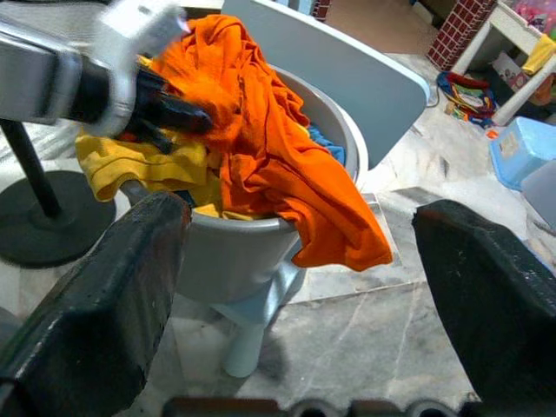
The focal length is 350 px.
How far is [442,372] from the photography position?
3.109 ft

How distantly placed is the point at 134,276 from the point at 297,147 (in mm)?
344

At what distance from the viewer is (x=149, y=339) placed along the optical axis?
0.250ft

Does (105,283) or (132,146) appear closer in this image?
(105,283)

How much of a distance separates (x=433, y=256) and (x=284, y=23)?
56.8cm

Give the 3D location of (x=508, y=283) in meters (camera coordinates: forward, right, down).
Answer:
(0.064, 0.043, 0.014)

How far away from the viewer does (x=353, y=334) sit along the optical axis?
957mm

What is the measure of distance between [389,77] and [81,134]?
0.43m

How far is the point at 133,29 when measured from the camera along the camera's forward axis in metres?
0.25

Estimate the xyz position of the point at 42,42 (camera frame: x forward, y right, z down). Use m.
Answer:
(0.216, -0.143, -0.100)

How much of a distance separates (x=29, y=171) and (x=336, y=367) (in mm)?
883

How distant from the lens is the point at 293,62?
593mm

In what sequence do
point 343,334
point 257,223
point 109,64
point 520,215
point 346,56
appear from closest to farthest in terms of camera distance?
point 109,64
point 257,223
point 346,56
point 343,334
point 520,215

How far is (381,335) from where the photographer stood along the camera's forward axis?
97.3 centimetres

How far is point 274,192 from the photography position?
1.229ft

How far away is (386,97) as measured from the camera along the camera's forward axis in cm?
55.5

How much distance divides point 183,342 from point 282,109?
656mm

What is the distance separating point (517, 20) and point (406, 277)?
1.40 meters

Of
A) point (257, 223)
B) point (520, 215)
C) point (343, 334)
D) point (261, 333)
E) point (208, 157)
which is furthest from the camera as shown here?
point (520, 215)

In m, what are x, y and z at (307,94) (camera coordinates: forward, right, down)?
(0.553, 0.049, -0.175)

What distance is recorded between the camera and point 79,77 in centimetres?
23.9

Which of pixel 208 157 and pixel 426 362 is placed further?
pixel 426 362

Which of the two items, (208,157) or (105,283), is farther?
(208,157)
